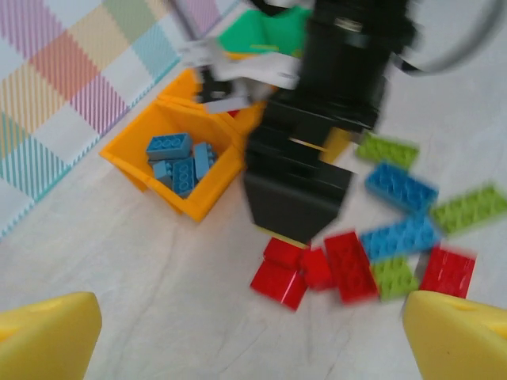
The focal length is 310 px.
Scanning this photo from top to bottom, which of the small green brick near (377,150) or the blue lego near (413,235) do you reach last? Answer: the blue lego
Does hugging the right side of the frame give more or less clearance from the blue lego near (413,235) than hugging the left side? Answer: less
